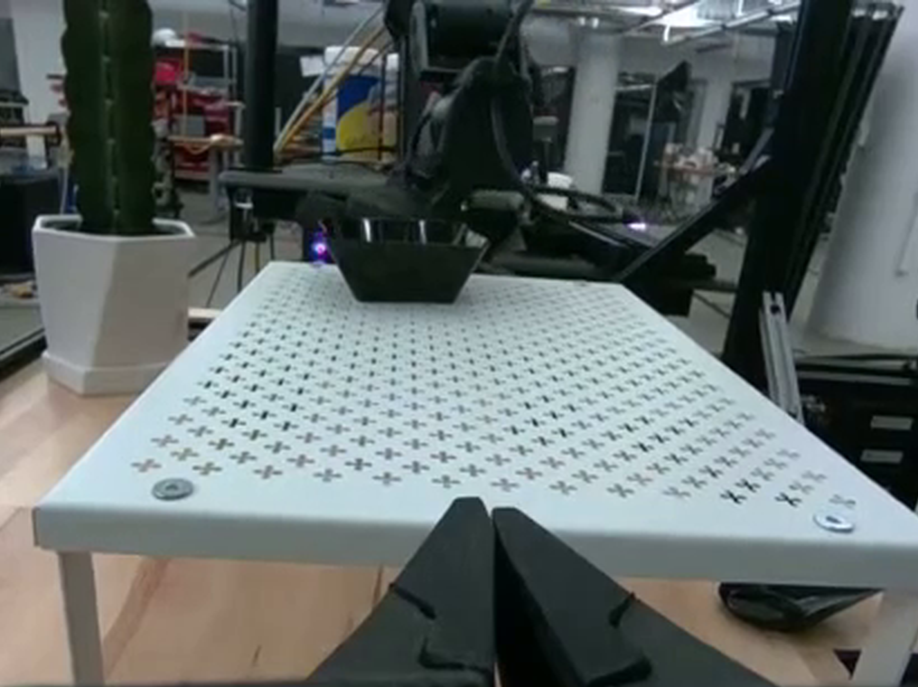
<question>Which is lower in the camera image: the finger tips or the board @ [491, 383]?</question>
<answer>the finger tips</answer>
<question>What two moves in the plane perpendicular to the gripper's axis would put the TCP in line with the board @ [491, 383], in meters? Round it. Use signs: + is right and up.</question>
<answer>0.01, -0.03</answer>
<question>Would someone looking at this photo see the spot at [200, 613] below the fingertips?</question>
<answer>yes</answer>
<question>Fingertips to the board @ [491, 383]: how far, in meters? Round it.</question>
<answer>0.17</answer>
